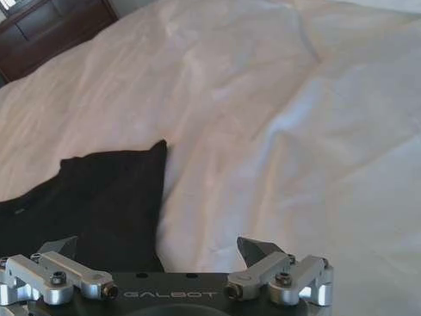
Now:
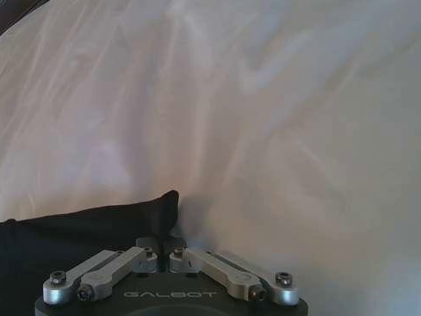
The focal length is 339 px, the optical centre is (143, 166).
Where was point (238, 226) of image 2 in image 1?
[200, 149]
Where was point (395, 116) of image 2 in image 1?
[267, 107]
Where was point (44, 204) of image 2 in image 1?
[98, 151]
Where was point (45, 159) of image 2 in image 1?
[97, 132]
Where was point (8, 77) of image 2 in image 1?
[60, 90]
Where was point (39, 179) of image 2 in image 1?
[94, 141]
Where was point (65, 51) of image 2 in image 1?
[109, 76]
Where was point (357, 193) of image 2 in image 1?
[246, 131]
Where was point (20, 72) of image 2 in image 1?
[71, 87]
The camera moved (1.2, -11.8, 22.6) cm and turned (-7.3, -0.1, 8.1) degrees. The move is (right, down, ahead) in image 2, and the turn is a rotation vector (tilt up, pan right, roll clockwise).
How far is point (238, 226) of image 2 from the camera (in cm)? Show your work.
Match in image 1: (200, 149)
Lens distortion: small
Corrected for the turn = (200, 149) rotated by (7.3, 0.1, -8.1) degrees = (195, 97)
Disparity in y = 97 - 226 = -129 px
Pixels from centre = 97 - 166 = -69 px
Depth = (focal length * move down - pixels from centre * move ahead) / disparity = (339 * (-11.8) - (-69) * 22.6) / (-129) = (-4000.2 - (-1559.4)) / (-129) = -2440.8 / (-129) = 18.9 cm
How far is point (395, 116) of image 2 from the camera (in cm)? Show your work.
Match in image 1: (267, 107)
Lens distortion: small
Corrected for the turn = (267, 107) rotated by (7.3, 0.1, -8.1) degrees = (259, 44)
Disparity in x = 259 - 395 = -136 px
Pixels from centre = 259 - 143 = 116 px
Depth = (focal length * move right - pixels from centre * move ahead) / disparity = (339 * 1.2 - 116 * 22.6) / (-136) = (406.8 - 2621.6) / (-136) = -2214.8 / (-136) = 16.3 cm
